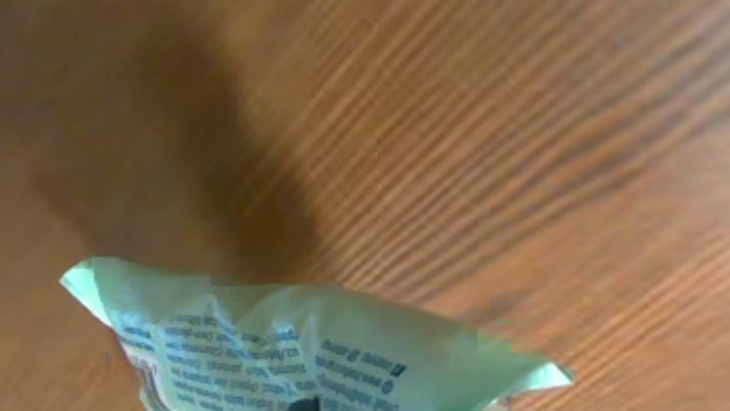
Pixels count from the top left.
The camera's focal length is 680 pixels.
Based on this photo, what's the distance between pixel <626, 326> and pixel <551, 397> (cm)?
2.9 cm
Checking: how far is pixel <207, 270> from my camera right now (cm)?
19.2 cm
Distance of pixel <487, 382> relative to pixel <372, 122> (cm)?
9.7 cm
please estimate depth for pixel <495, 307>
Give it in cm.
17.8 cm
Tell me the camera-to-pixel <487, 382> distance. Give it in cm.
7.8 cm
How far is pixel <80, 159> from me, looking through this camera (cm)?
18.7 cm
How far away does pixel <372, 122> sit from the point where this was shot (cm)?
16.6 cm
